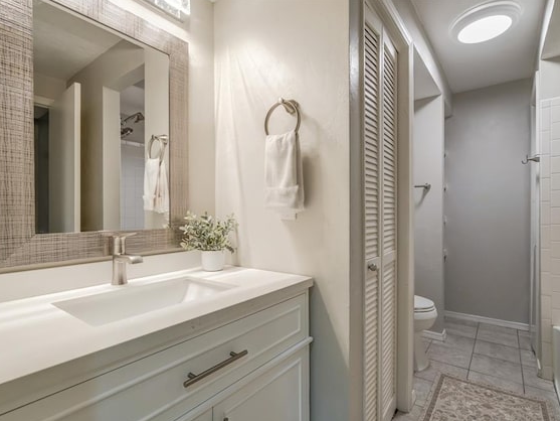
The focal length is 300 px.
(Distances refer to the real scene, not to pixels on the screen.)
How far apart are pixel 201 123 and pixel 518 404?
7.92 feet

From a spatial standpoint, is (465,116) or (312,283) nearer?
(312,283)

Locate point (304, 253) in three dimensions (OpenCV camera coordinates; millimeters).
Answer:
(105, 182, 1289)

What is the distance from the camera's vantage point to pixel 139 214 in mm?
1372

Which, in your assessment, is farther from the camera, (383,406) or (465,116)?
(465,116)

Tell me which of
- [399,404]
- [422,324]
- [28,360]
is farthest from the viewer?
[422,324]

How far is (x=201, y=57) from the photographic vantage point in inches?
63.3

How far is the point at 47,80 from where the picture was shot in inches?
43.9

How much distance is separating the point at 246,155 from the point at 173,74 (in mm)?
517

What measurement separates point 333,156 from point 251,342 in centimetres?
74

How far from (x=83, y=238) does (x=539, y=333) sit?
2.84m

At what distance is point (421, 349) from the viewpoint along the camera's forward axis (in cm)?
215

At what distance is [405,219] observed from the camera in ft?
5.60

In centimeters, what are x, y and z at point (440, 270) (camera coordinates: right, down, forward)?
(144, 53, 264)

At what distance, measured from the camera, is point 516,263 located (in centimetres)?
284

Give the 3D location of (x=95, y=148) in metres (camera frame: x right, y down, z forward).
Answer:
(-0.72, -0.24, 1.23)

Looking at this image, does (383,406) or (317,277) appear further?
(383,406)

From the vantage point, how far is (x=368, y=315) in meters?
1.34

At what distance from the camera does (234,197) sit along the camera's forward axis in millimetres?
1550

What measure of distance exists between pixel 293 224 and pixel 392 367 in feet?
3.43

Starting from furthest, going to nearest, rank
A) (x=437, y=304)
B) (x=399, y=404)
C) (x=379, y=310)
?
(x=437, y=304)
(x=399, y=404)
(x=379, y=310)

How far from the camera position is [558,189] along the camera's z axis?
193cm

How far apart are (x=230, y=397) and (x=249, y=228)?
0.74 metres
